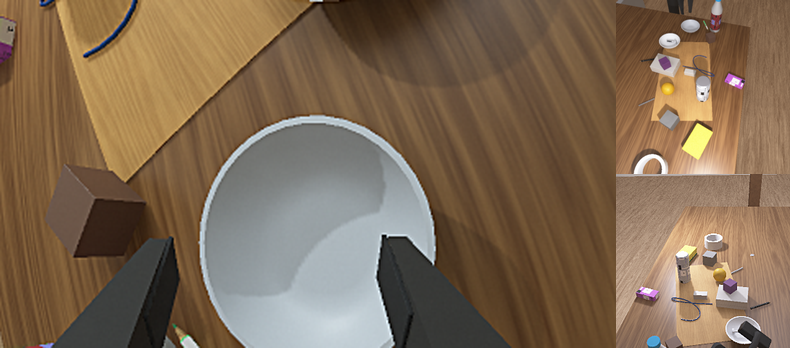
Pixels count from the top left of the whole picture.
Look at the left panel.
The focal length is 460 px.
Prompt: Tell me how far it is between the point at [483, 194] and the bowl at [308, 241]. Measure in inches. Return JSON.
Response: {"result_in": 3.2}

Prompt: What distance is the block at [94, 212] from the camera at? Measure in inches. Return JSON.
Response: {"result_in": 9.1}

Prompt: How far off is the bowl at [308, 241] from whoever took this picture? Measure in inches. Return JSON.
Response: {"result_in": 8.3}

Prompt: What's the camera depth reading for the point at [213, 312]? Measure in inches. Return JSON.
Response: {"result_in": 9.3}

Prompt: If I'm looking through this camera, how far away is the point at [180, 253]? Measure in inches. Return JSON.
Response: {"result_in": 9.8}

